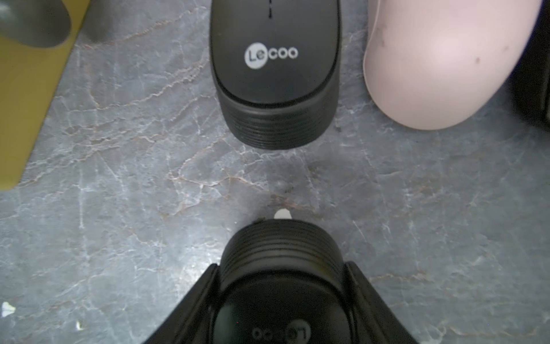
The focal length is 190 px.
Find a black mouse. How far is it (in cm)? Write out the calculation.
Position in the image: (276, 41)
Opposite edges: (212, 74), (339, 74)
Size in pixels = 339 − 212 = 127 px
True size ≈ 4.9 cm
Depth = focal length × true size ÷ size in pixels = 190 × 4.9 ÷ 127 = 7.3 cm
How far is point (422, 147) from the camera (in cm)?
9.5
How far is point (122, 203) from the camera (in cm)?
11.0
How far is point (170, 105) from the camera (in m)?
0.109
